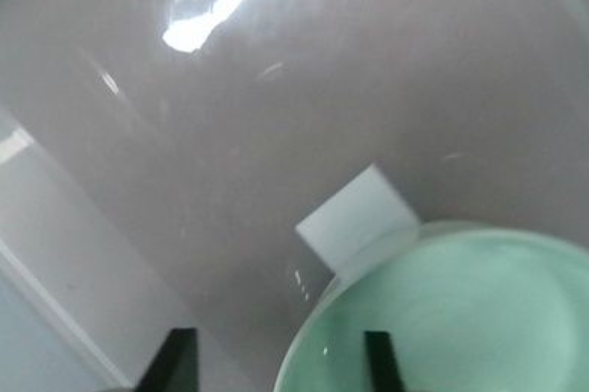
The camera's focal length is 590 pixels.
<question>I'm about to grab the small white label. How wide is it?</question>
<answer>I'd put it at 2.2 centimetres.</answer>
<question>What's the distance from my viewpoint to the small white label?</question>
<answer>Roughly 20.6 centimetres.</answer>
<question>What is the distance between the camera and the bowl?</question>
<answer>That's 21.7 centimetres.</answer>
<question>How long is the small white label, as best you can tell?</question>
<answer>Around 3.6 centimetres long.</answer>
